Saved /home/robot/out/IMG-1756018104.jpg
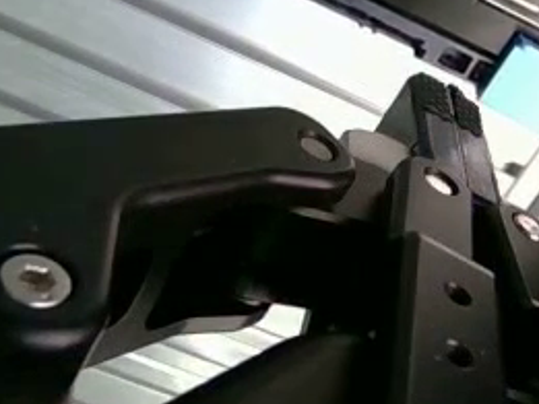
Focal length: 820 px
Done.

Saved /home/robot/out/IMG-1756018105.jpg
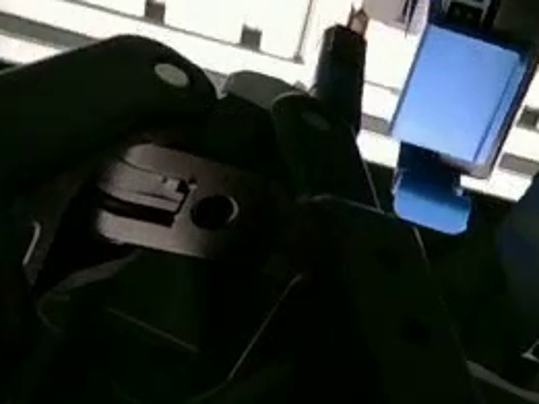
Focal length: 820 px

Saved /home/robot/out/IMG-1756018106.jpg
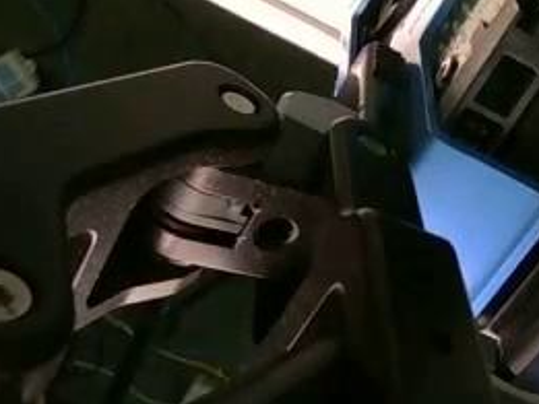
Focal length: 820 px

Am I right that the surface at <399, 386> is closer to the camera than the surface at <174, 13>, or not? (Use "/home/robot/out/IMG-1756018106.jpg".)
yep

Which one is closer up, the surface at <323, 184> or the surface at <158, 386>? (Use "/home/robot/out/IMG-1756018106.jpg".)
Of the surface at <323, 184> and the surface at <158, 386>, nearest the camera position is the surface at <323, 184>.

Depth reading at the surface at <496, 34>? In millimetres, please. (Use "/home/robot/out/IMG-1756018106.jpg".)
The depth of the surface at <496, 34> is 123 millimeters.

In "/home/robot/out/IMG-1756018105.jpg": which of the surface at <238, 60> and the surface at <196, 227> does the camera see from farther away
Given the surface at <238, 60> and the surface at <196, 227>, the farther one from the lens is the surface at <238, 60>.

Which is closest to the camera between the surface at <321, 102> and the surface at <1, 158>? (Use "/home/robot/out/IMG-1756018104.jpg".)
Between the surface at <321, 102> and the surface at <1, 158>, the one closer to the camera is the surface at <1, 158>.

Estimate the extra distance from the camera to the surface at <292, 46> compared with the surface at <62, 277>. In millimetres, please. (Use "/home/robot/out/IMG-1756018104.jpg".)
Compared with the surface at <62, 277>, the surface at <292, 46> is farther from the lens by 302 millimeters.

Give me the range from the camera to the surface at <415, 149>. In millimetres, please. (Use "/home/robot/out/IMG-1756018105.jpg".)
The surface at <415, 149> appears at a camera distance of 173 millimeters.

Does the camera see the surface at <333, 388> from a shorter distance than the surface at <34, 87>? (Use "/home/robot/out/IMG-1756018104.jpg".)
yep

